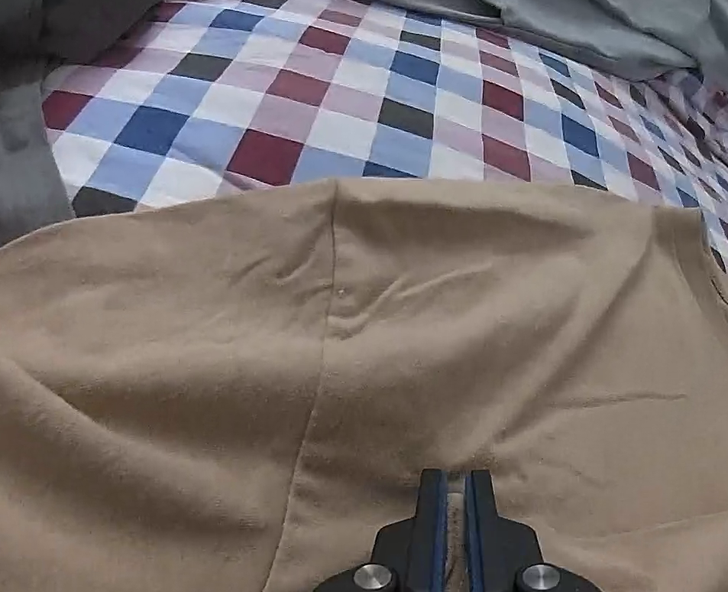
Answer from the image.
- camera proximity pixel column 59, row 489 vs pixel column 562, row 86: Pixel column 59, row 489.
- camera proximity pixel column 264, row 434 vs pixel column 478, row 348: Pixel column 264, row 434.
- camera proximity pixel column 117, row 380 vs pixel column 465, row 174: Pixel column 117, row 380.
